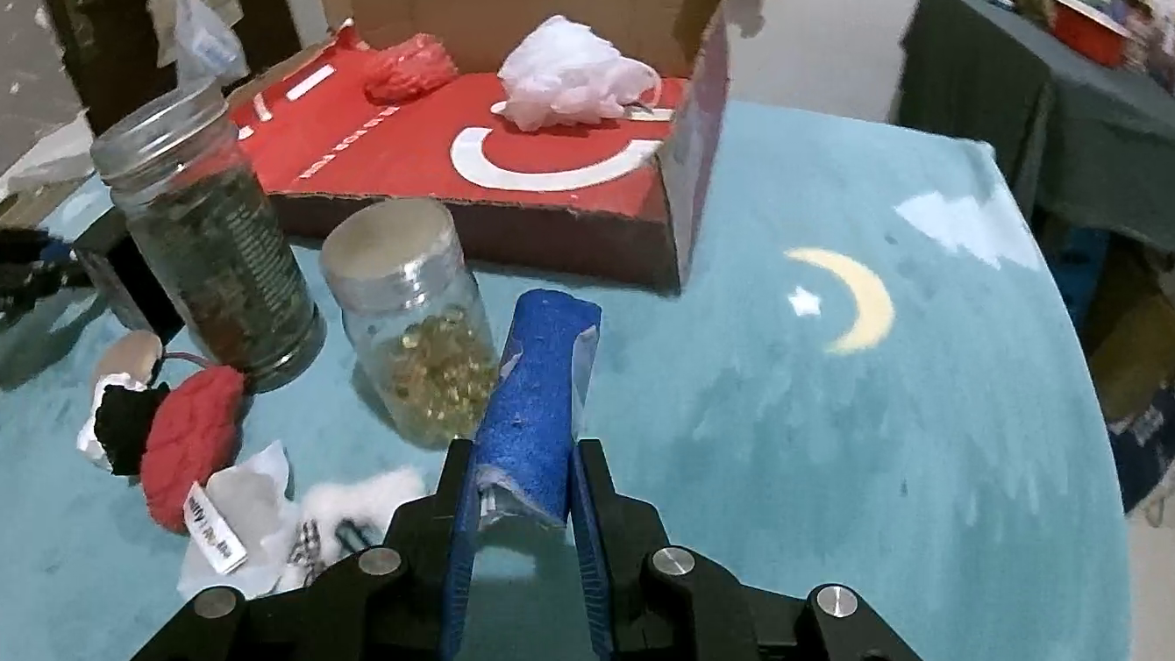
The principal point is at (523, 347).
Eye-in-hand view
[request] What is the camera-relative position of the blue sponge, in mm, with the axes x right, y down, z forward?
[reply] (6, 9, 126)
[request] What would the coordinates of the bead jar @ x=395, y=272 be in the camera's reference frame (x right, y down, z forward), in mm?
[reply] (-32, -12, 137)
